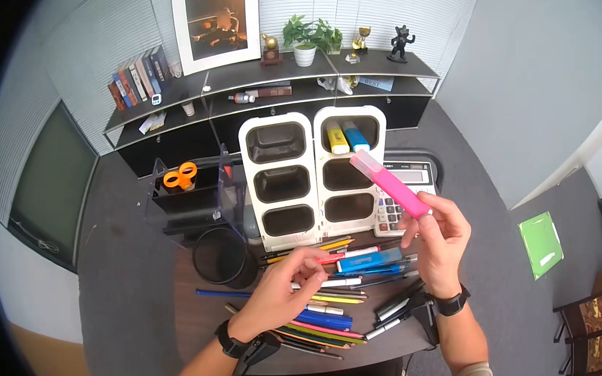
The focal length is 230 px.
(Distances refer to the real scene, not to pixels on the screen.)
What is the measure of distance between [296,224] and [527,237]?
1.863 metres

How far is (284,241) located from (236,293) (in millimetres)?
133

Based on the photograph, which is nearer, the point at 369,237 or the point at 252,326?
the point at 252,326

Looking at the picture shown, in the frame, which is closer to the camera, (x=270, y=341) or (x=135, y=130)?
(x=270, y=341)

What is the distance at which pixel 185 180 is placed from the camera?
32.4cm

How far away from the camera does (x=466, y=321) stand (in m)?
0.240

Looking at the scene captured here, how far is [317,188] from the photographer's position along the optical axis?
360 mm

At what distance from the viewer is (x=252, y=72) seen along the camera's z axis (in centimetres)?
115.1

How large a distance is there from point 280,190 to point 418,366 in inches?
43.30

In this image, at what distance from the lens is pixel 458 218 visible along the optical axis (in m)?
0.229

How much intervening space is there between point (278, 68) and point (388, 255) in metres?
1.164

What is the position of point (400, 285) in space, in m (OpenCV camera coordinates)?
(0.180, 0.182, 0.362)

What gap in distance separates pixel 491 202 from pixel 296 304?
1.706 meters

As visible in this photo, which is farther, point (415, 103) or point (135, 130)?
point (415, 103)

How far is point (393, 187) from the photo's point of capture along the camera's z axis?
0.249m

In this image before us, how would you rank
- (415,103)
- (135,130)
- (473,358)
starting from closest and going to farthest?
(473,358) < (135,130) < (415,103)

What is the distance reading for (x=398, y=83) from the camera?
1.323 m

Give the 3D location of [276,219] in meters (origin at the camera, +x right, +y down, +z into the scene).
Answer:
(-0.041, 0.051, 0.370)

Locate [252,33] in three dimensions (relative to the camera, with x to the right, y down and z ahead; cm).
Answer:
(-31.5, -89.5, 107.7)

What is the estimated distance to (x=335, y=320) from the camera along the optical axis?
32.5cm

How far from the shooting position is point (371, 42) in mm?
1227

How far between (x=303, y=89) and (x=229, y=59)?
19.22 inches

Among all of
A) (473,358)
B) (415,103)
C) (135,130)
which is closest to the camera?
(473,358)
